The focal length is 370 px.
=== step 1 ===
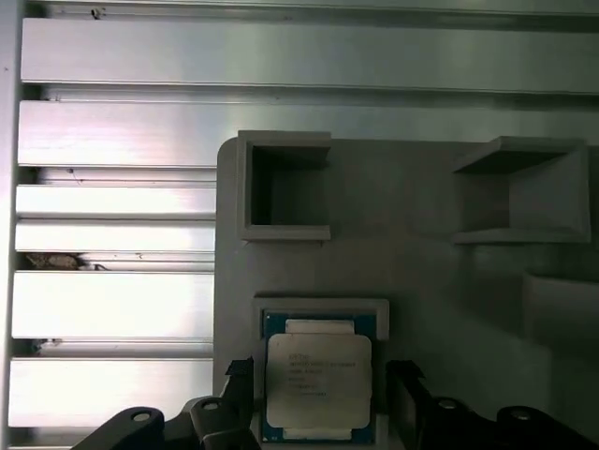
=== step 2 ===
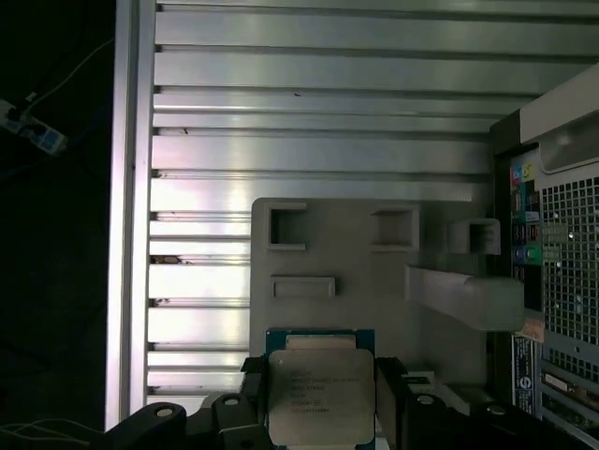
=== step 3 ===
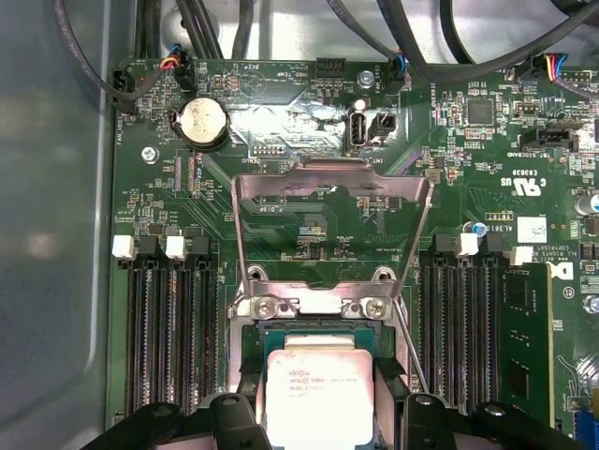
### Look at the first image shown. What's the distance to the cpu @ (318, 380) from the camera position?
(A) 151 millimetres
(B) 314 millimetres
(A)

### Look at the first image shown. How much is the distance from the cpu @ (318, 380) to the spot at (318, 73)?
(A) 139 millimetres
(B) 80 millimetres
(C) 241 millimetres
(A)

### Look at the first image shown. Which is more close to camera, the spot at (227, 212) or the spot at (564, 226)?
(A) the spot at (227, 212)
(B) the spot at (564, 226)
(B)

